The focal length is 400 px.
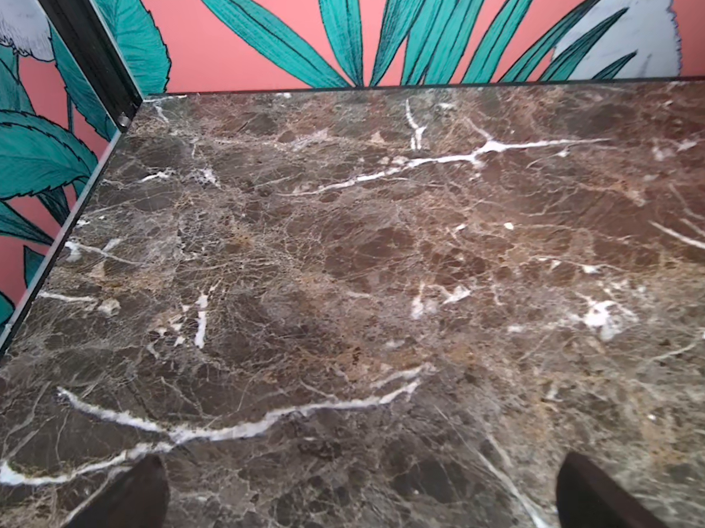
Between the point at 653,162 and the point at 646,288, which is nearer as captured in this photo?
the point at 646,288

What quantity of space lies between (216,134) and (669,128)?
0.416 metres

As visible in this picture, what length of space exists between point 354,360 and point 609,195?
0.773ft

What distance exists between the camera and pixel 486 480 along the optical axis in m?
0.214

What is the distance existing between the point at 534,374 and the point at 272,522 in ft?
0.546

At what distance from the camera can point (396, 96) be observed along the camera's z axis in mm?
396

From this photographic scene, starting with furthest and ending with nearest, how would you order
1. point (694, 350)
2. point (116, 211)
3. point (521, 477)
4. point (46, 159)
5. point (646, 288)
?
point (46, 159) → point (116, 211) → point (646, 288) → point (694, 350) → point (521, 477)

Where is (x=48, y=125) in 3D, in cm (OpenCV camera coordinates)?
(-28.8, -12.4, 37.9)

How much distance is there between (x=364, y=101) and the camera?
1.300ft

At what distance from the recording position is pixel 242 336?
0.884 ft

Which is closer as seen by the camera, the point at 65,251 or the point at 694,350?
the point at 694,350

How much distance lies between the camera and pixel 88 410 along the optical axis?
0.823ft

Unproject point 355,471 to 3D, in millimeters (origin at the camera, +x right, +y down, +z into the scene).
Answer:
(2, 105, 221)

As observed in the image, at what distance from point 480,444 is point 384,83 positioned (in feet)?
1.182

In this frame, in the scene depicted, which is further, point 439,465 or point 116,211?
point 116,211

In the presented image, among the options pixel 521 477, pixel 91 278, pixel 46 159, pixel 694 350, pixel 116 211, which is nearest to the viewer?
pixel 521 477

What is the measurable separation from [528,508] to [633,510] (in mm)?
156

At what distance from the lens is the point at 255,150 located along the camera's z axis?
36.8 cm

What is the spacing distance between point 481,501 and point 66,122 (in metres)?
0.471

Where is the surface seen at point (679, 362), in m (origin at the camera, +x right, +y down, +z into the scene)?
(0.198, 0.055, 0.238)

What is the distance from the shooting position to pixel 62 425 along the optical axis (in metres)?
0.247

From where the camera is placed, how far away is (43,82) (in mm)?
373

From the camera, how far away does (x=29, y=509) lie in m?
0.224
